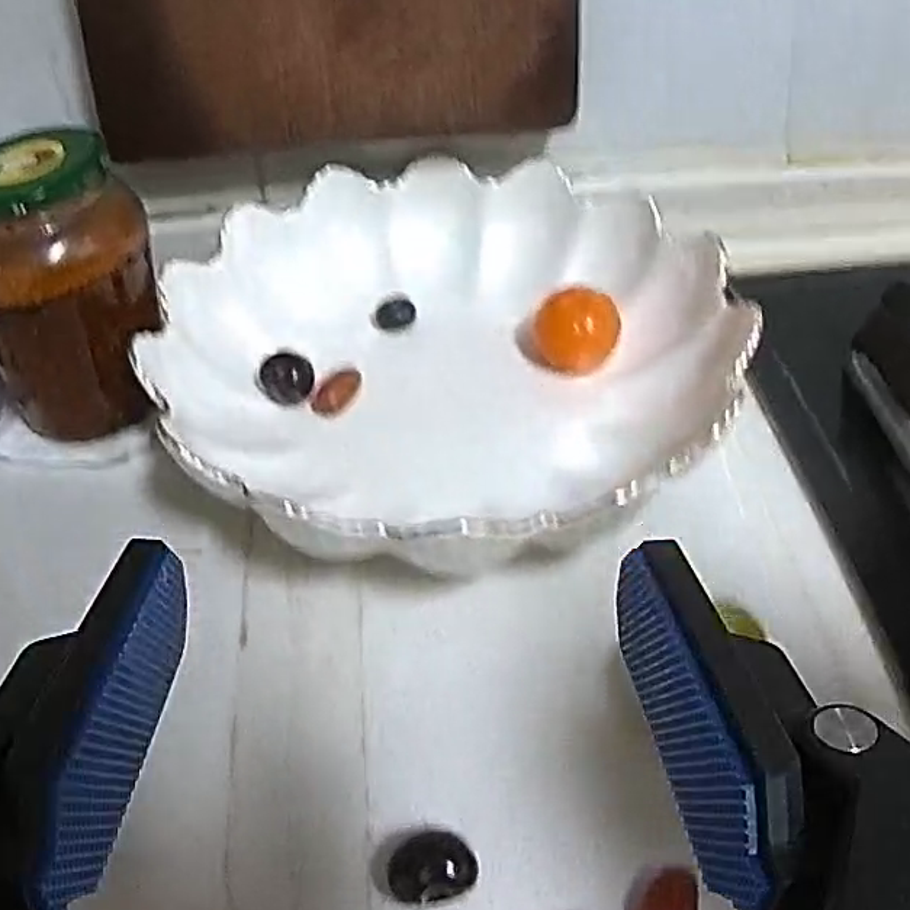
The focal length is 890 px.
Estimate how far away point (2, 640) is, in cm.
34.7
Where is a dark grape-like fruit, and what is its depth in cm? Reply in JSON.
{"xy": [430, 867], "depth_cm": 24.5}
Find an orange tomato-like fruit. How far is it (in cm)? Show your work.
Pixel: (575, 330)
Opposite edges: (549, 370), (601, 292)
Size in the image = √((601 - 549)² + (370 - 292)²) = 94 px
True size ≈ 4.8 cm
Distance from the camera = focal length · true size / size in the image = 890 · 4.8 / 94 = 45.4 cm
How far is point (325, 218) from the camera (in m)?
0.508
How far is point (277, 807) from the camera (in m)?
0.285
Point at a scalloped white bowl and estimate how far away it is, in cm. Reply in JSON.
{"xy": [456, 489], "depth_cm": 39.5}
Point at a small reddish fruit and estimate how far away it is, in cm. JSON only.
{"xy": [333, 391], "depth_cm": 43.7}
